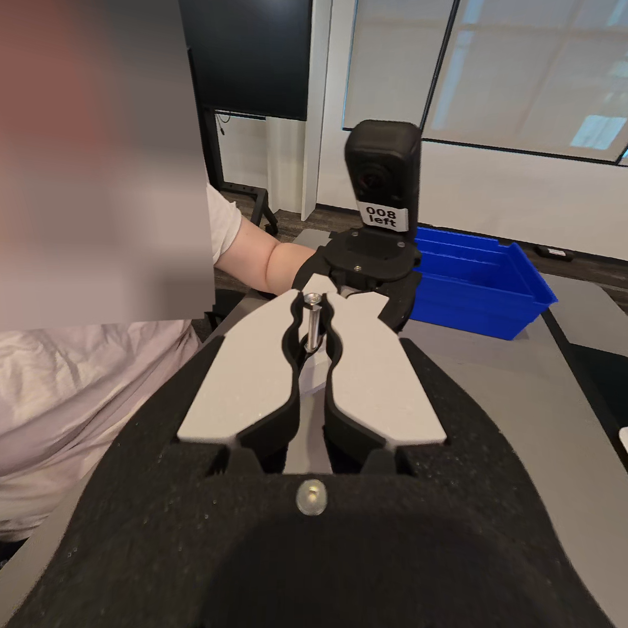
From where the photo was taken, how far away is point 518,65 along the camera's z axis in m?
1.946

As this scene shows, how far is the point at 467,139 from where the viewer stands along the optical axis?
2.284m

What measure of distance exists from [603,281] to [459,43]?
221.2 cm

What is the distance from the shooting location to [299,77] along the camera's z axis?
1276mm

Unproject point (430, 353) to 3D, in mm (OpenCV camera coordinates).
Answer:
(192, 66, 436)

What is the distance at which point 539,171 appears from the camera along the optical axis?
2.230 meters

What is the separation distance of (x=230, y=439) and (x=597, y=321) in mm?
758

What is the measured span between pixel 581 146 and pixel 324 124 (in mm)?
2115

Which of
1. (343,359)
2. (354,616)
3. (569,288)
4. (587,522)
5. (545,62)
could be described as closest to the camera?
(354,616)

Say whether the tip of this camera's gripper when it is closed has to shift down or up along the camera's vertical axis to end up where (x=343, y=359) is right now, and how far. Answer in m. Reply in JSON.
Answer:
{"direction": "down", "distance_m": 0.025}

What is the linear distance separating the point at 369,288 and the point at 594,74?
3075mm

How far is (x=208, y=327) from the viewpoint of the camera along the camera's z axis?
1.448m

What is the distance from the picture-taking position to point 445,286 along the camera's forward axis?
426 mm

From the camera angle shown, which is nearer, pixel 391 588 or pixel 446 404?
pixel 391 588

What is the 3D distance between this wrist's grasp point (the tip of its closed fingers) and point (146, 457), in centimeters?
10.1

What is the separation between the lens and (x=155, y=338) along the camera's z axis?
1.236 ft

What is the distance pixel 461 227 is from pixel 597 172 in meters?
1.007

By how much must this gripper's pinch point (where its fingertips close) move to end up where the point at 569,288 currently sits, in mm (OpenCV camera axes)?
(604, -51, 479)

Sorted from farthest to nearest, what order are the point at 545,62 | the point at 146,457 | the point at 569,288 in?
the point at 545,62 > the point at 569,288 > the point at 146,457

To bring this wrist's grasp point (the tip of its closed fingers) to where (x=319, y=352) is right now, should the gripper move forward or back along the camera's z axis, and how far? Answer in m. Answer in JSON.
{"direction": "forward", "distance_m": 0.024}

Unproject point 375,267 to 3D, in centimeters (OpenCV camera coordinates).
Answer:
(4.6, -3.5, 20.0)

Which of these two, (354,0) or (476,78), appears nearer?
(354,0)

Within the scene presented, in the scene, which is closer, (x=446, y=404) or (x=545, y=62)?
(x=446, y=404)

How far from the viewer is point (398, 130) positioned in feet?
0.490

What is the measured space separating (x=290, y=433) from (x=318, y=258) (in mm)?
168

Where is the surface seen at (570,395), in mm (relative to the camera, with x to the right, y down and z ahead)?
(380, 121, 391)

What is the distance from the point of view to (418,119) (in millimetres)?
2288
